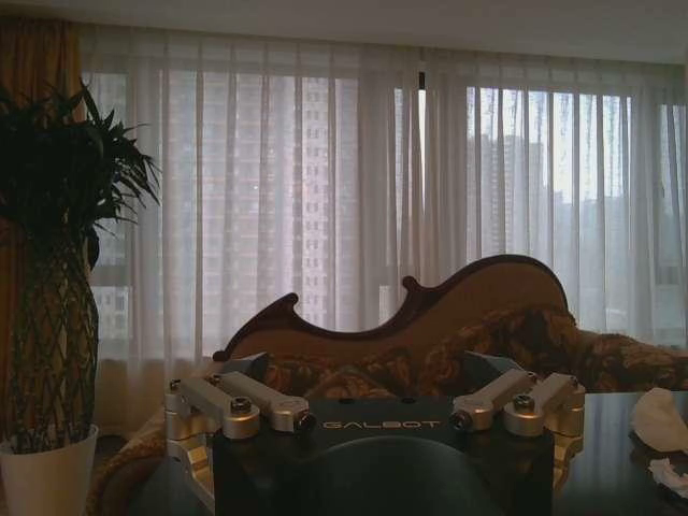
Q: Depth ordering question: pixel (x=40, y=160) in front of pixel (x=343, y=313) relative to the camera? Return a boolean.
A: true
Q: Compute the depth of pixel (x=385, y=87) in camera coordinates. A rough figure will do.
A: Estimated at 263 centimetres.
Q: Range to pixel (x=438, y=264)? A rough figure will do.
A: Looks like 269 centimetres.
Q: distance pixel (x=385, y=87) and pixel (x=644, y=174)
A rough figure will do.
A: Roughly 188 centimetres.
